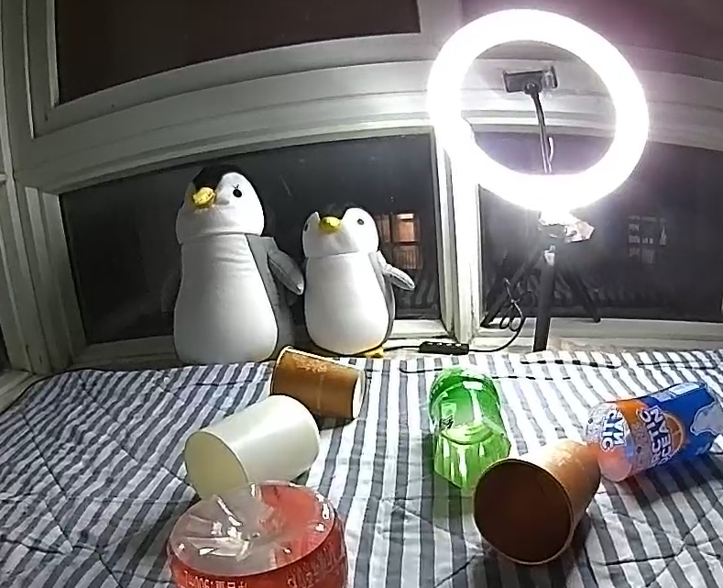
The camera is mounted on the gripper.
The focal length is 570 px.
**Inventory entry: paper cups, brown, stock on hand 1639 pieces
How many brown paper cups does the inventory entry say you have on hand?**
The entry lists 1639 pieces on hand.

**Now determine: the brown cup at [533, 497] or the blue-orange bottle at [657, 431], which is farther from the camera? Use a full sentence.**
From the camera's viewpoint, the farther of the brown cup at [533, 497] and the blue-orange bottle at [657, 431] is the blue-orange bottle.

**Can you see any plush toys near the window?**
Yes, there are.

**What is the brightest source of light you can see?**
The brightest light comes from a glowing white ring light on a stand, which looks overexposed.

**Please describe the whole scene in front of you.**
Several cups and bottles lie on a grey-and-white striped cloth, along with a clear and red plastic item at the front. Behind them, two plush penguins and a lit ring light stand by a window, and it is dark outside.

